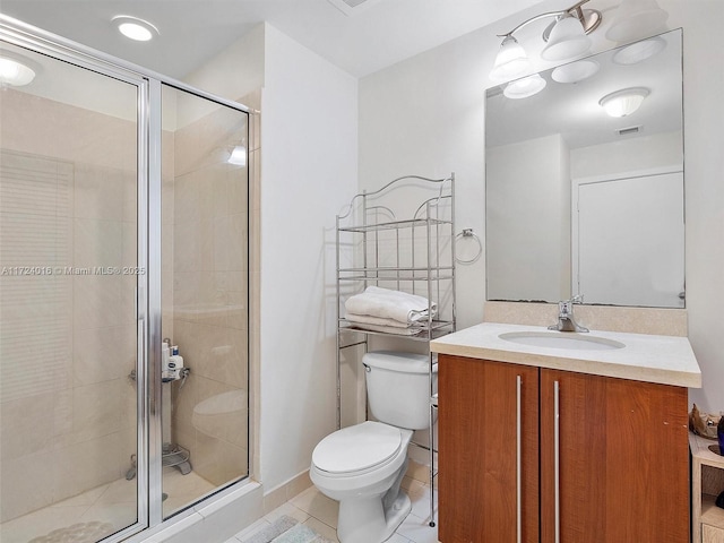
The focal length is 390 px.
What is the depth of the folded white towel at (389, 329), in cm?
182.5
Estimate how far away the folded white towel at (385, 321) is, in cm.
187.9
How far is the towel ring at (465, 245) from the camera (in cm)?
192.7
